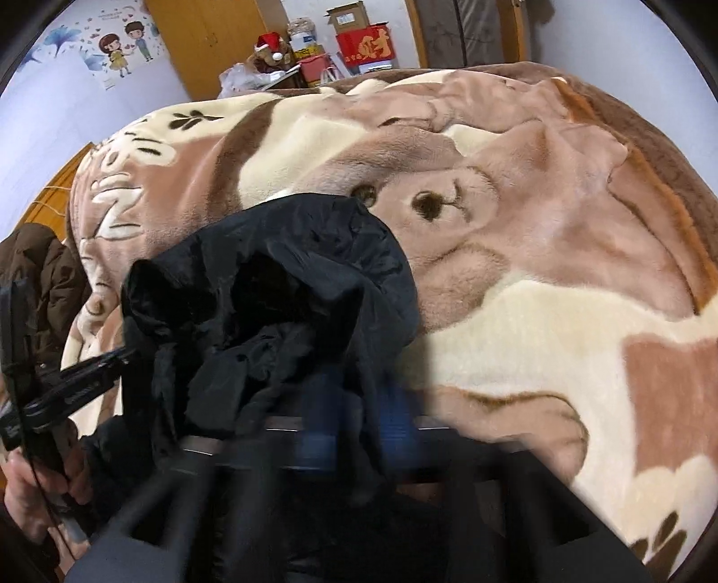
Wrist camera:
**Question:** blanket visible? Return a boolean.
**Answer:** true

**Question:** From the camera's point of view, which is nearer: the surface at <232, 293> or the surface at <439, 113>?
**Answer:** the surface at <232, 293>

